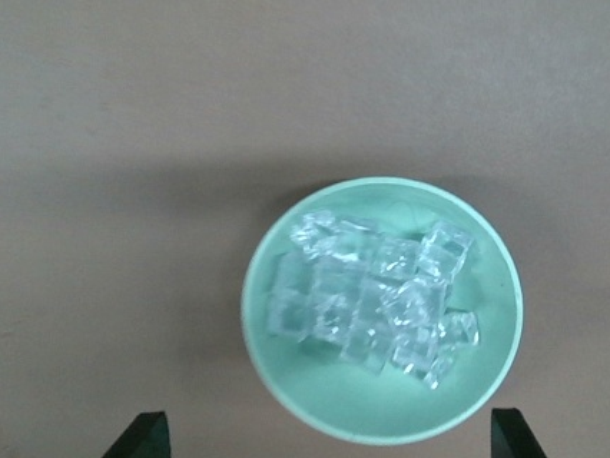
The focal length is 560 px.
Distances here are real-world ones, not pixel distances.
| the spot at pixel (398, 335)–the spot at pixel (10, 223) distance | 23.5 cm. |
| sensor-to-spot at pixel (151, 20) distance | 30.9 cm. |
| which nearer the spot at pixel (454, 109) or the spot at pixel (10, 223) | The spot at pixel (454, 109). |
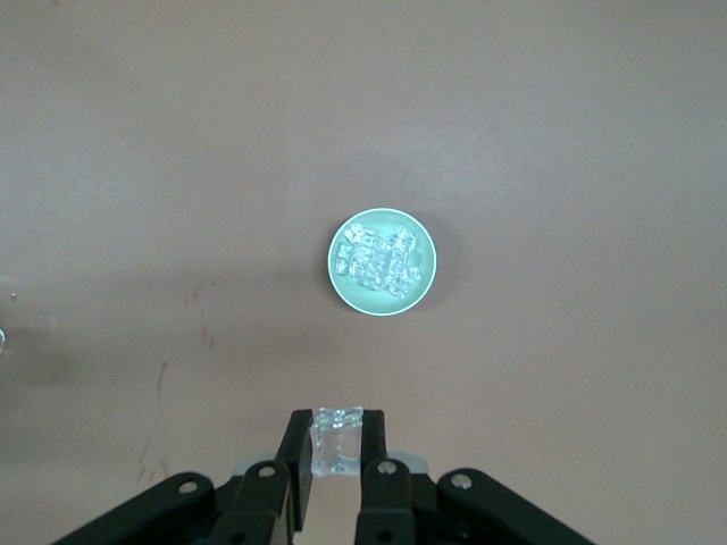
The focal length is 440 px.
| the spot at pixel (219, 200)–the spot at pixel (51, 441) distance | 43.5 cm. |
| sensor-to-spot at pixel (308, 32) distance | 55.4 cm. |
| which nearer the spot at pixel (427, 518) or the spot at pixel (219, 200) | The spot at pixel (427, 518). |
